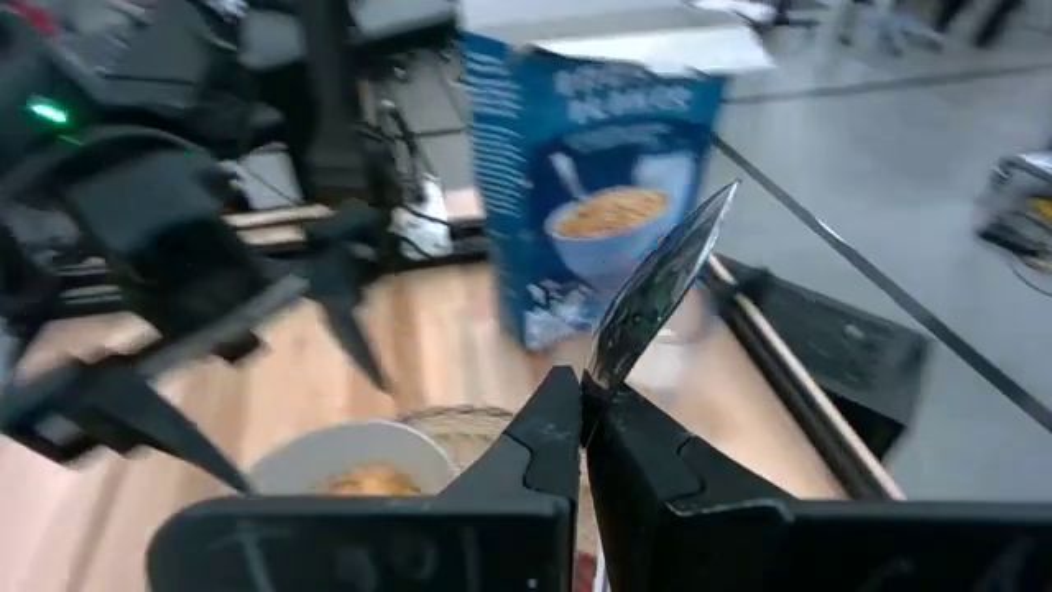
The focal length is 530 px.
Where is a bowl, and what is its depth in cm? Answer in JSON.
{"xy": [352, 444], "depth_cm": 41.2}
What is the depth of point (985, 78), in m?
3.88
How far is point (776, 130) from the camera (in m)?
3.22
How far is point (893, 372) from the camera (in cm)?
85.2
